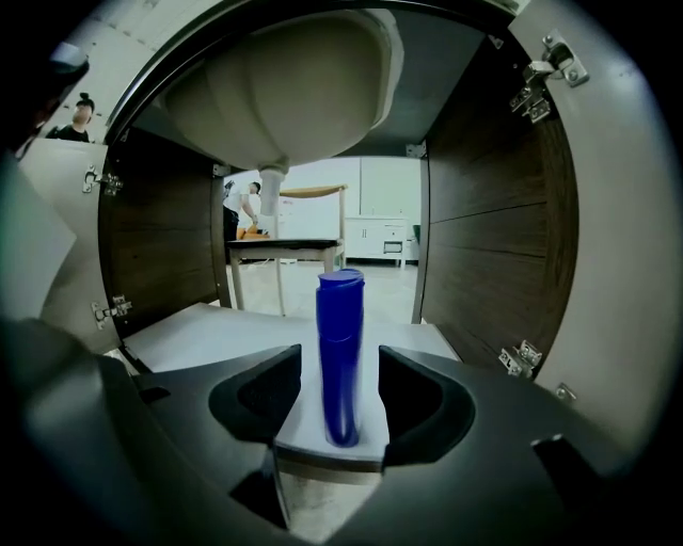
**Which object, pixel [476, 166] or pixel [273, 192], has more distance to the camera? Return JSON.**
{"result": "pixel [273, 192]"}

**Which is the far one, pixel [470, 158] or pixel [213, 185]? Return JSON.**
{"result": "pixel [213, 185]"}

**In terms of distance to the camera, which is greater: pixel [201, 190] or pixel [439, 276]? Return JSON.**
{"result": "pixel [201, 190]"}

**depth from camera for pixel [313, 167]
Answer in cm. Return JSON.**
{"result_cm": 276.6}

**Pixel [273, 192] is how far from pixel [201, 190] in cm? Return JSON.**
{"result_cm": 38.2}

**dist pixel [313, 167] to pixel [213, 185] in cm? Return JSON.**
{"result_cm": 284.1}

